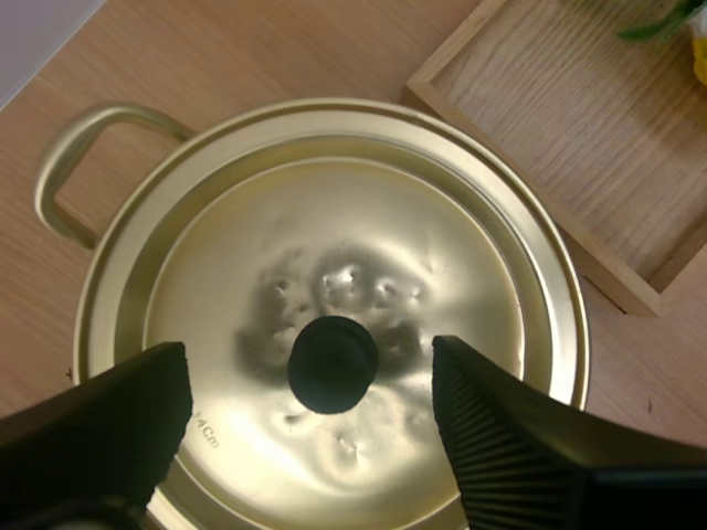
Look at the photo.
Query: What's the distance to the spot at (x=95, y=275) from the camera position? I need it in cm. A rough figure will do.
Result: 14
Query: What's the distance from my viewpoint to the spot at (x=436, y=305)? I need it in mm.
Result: 144
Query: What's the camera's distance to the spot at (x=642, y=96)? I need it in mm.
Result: 215
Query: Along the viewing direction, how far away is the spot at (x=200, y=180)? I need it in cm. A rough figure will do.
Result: 14
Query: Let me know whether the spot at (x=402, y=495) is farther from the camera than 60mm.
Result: yes
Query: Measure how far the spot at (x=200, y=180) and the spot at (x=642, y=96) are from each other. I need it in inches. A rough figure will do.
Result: 9
